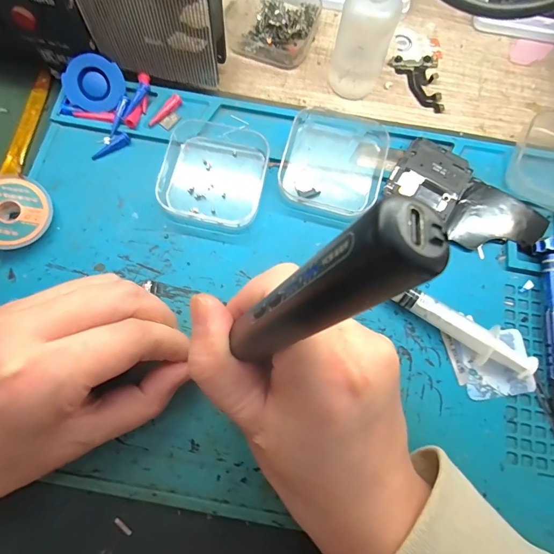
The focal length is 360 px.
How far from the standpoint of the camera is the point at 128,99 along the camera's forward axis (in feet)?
0.79

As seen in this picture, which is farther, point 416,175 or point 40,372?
point 416,175

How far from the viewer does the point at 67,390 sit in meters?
0.14

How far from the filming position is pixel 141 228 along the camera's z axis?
227 millimetres

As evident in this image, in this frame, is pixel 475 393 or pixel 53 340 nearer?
pixel 53 340

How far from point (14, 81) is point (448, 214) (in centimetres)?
31.2

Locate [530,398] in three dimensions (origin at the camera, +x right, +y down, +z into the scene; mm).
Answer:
(144, 69, 205)

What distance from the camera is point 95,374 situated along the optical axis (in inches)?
5.75

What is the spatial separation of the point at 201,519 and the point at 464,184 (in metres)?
0.25

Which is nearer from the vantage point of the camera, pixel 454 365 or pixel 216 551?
pixel 216 551

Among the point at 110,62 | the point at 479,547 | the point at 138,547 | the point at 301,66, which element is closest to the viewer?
the point at 479,547

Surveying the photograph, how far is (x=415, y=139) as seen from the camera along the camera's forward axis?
0.794 feet

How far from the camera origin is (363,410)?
125 mm

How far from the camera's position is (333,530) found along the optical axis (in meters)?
0.14

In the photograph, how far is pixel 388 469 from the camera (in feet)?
0.46

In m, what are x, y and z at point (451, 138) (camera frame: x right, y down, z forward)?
(0.118, -0.094, 0.245)

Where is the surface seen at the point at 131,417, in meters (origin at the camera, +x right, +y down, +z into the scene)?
(-0.069, 0.067, 0.172)

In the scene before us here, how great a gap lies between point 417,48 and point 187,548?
1.189 ft

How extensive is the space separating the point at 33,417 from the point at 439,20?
370mm

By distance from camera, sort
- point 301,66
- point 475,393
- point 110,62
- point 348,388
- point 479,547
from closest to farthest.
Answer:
point 348,388 < point 479,547 < point 475,393 < point 110,62 < point 301,66

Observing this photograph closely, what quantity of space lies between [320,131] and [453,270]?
125 mm

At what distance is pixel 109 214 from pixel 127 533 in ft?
0.58

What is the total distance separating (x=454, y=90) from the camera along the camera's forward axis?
0.879ft
